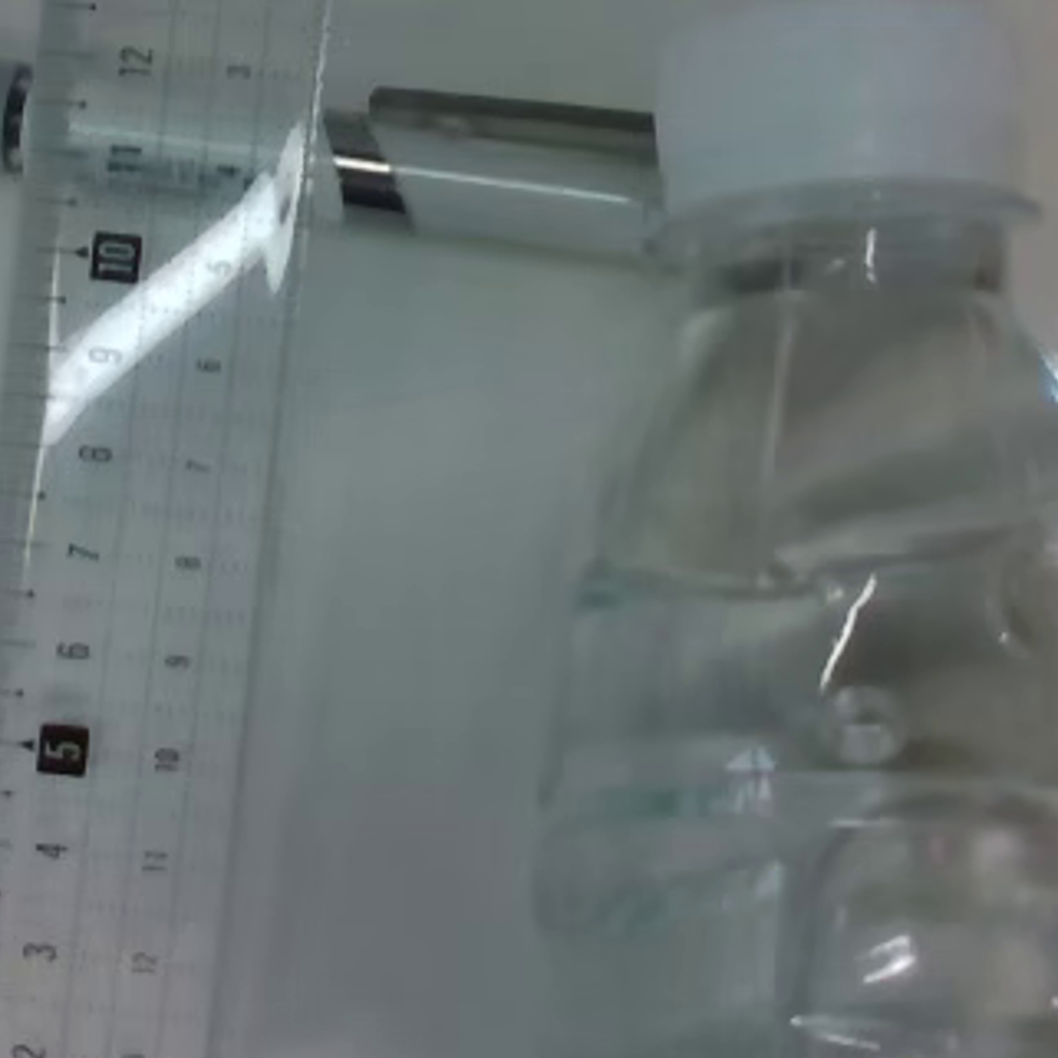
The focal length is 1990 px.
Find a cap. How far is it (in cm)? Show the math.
Pixel: (855, 90)
Opposite edges: (659, 115), (1020, 90)
Span in pixels = sqrt((1020 - 659)**2 + (115 - 90)**2) = 362 px
Real span ~ 3.3 cm
Depth = focal length * real span / span in pixels = 1990 * 3.3 / 362 = 18.1 cm
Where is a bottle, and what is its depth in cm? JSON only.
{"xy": [891, 792], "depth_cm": 16.8}
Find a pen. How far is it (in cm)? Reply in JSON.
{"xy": [561, 176], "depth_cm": 19.9}
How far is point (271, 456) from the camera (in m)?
0.205
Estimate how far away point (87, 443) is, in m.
0.206
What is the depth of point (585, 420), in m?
0.205
